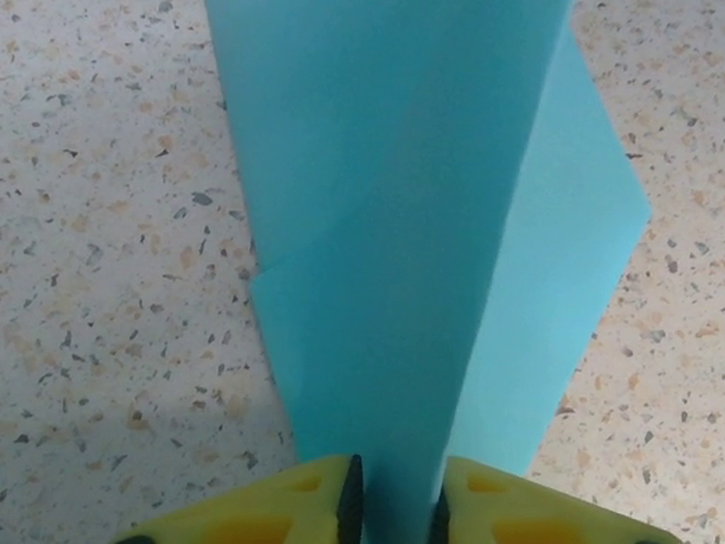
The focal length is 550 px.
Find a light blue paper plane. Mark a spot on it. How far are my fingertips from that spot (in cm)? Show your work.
Where the fingertips would meet: pixel (393, 483), depth ≈ 9.3 cm
Light blue paper plane: pixel (446, 204), depth ≈ 9.2 cm
Ahead = object depth - fingertip depth = 9.2 - 9.3 = -0.1 cm
Right of the fingertips ≈ 0.9 cm
Down from the fingertips ≈ -4.8 cm
Straight-line distance = √(ahead² + right² + down²) = √((-0.1)² + 0.9² + (-4.8)²) = 4.9 cm
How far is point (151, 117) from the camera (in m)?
0.135
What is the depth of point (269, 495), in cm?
7.4
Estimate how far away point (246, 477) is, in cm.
11.2
